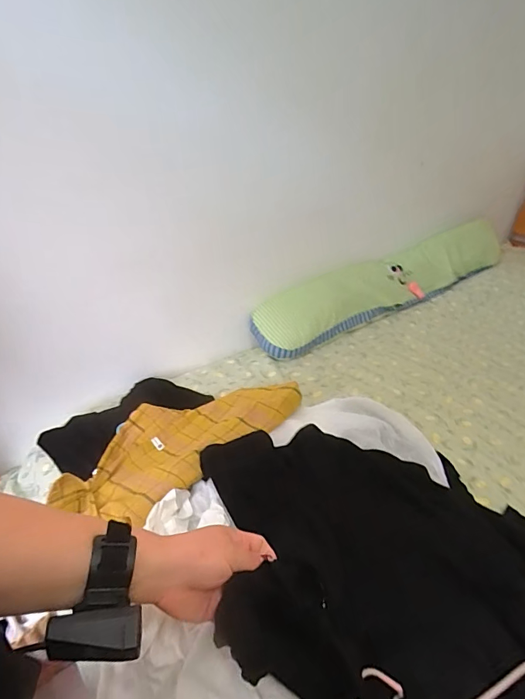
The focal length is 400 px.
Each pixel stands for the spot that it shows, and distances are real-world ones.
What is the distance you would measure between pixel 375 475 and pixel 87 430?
2.317 ft

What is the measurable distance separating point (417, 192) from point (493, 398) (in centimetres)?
58.5

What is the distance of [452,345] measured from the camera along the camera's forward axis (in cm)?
124.3

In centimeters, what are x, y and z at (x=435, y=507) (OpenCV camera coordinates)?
(26.4, 24.3, 60.8)

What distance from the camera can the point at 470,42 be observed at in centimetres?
65.7

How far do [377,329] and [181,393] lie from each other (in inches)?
26.26

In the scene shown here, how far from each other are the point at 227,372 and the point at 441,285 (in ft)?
2.967

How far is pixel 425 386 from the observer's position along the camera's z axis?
3.525 feet

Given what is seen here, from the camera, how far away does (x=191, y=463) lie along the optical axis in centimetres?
74.3

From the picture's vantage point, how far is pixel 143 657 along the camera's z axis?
1.835 feet

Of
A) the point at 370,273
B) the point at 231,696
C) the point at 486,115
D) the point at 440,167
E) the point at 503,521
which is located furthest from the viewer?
the point at 370,273

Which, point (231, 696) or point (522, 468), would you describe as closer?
point (231, 696)

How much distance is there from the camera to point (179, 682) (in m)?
0.506

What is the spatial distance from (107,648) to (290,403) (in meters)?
0.584

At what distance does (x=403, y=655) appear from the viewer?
1.552 ft

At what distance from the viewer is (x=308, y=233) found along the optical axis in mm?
1114

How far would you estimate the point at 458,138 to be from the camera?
899 millimetres

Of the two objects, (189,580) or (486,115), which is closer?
(189,580)

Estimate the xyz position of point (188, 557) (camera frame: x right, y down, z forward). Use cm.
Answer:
(-6.6, 18.7, 35.7)

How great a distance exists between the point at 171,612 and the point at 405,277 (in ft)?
4.317

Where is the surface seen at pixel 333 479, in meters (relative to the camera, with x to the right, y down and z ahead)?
(0.106, 0.196, 0.597)

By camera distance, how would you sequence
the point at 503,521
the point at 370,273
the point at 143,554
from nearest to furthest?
the point at 143,554 < the point at 503,521 < the point at 370,273

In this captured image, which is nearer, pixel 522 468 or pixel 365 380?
pixel 522 468
